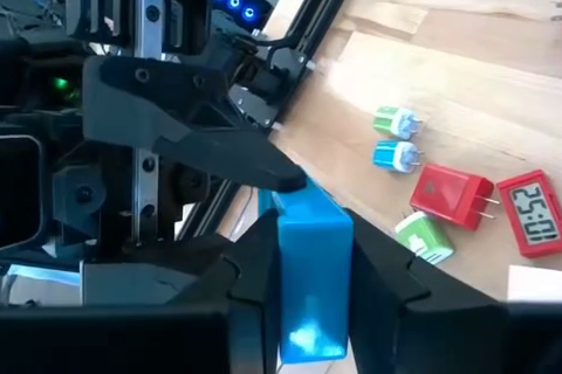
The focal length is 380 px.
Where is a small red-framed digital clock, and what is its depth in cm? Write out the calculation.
Location: (540, 227)
Edges: (521, 175), (550, 254)
Span in the image = √((550 - 521)² + (254 - 175)²) = 84 px
True span ≈ 6.3 cm
Distance = focal length × true span / span in the image = 380 × 6.3 / 84 = 28.5 cm
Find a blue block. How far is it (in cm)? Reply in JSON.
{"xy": [316, 226], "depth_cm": 8.1}
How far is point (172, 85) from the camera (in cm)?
14.6
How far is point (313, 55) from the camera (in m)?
0.596
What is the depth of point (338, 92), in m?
0.525
